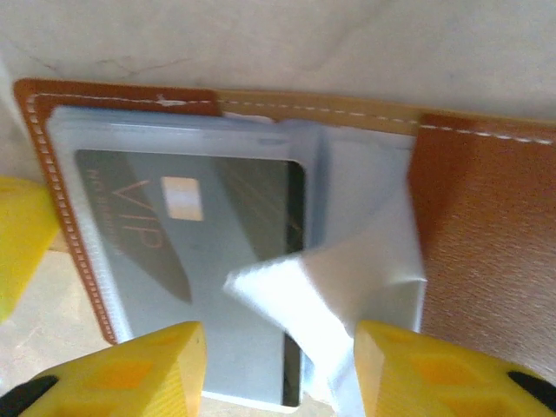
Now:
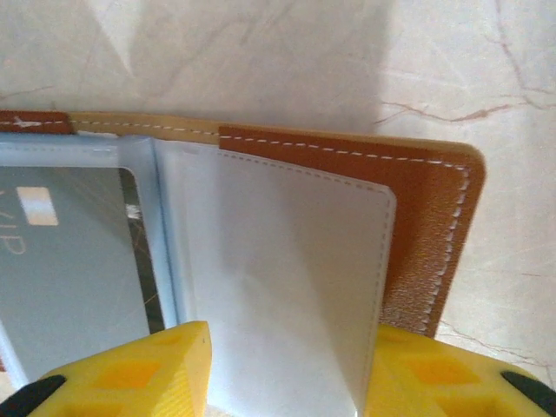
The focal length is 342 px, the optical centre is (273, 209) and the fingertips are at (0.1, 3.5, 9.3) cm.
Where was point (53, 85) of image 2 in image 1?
[190, 57]
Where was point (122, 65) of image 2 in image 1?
[274, 32]
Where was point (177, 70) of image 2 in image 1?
[343, 37]
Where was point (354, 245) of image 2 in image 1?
out of view
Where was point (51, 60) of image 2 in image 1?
[191, 27]
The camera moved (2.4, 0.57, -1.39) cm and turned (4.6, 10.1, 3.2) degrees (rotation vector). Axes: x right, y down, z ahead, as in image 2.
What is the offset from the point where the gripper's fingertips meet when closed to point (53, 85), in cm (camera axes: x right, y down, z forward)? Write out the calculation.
In image 1: (190, 57)
Lens distortion: small
With the camera's turn undone = (190, 57) rotated by (-4.6, -10.1, -3.2) degrees = (118, 87)
Parallax in x = 118 - 53 = 65 px
Pixels from centre = 118 - 273 = -155 px
Depth = (focal length * move right - pixels from centre * move ahead) / parallax = (342 * 2.4 - (-155) * (-1.39)) / 65 = (820.8 - 215.45) / 65 = 605.35 / 65 = 9.3 cm
Right of the camera = (x - centre x) * depth / focal length = (53 - 273) * 9.3 / 342 = -6.0 cm
Down from the camera = (y - centre y) * depth / focal length = (85 - 209) * 9.3 / 342 = -3.4 cm
Offset = (right, down, depth) - fingertips = (-6.0, -3.4, 9.3) - (0.1, 3.5, 9.3) = (-6.1, -6.9, 0.0) cm
Between the fingers? no
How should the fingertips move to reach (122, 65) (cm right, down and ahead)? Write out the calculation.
In image 1: (274, 32)
Lens distortion: small
With the camera's turn undone = (274, 32) rotated by (-4.6, -10.1, -3.2) degrees = (205, 65)
Parallax in x = 205 - 122 = 83 px
Pixels from centre = 205 - 273 = -68 px
Depth = (focal length * move right - pixels from centre * move ahead) / parallax = (342 * 2.4 - (-68) * (-1.39)) / 83 = (820.8 - 94.52) / 83 = 726.28 / 83 = 8.8 cm
Right of the camera = (x - centre x) * depth / focal length = (122 - 273) * 8.8 / 342 = -3.9 cm
Down from the camera = (y - centre y) * depth / focal length = (65 - 209) * 8.8 / 342 = -3.7 cm
Offset = (right, down, depth) - fingertips = (-3.9, -3.7, 8.8) - (0.1, 3.5, 9.3) = (-4.0, -7.2, -0.5) cm
Between the fingers? no
